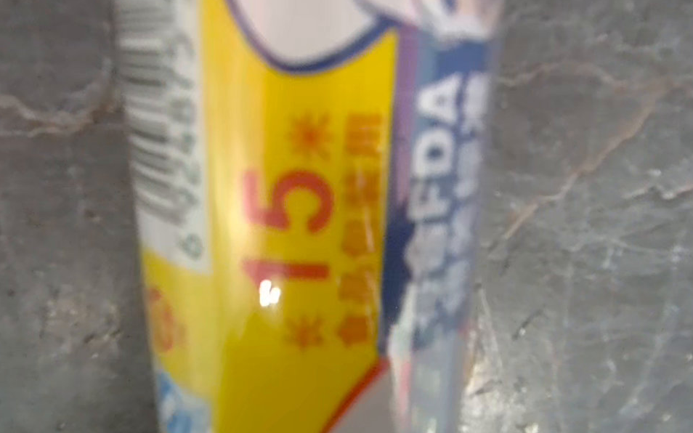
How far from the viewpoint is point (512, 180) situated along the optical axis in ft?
0.293

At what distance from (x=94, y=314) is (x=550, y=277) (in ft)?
0.274

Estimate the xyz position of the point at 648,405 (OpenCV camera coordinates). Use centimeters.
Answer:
(6.3, 3.8, 10.9)

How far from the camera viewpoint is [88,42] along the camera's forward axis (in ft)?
0.229

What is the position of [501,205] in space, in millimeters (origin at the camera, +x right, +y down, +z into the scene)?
(27, -2, 90)

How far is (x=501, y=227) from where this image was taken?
9.1 cm

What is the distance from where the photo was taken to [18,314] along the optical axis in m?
0.078

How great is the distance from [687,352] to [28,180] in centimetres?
12.9

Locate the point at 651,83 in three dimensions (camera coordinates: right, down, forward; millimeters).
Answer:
(51, -21, 89)

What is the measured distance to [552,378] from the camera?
0.103m

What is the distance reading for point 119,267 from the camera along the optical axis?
3.13 inches

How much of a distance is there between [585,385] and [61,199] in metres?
0.105

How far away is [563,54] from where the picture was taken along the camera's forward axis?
0.085 meters

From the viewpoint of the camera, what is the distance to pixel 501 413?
10.3 centimetres

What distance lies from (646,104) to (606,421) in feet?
0.202

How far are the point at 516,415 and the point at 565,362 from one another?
14 millimetres

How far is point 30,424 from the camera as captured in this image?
8.4cm

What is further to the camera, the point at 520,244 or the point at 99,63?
the point at 520,244

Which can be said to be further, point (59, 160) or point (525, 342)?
point (525, 342)
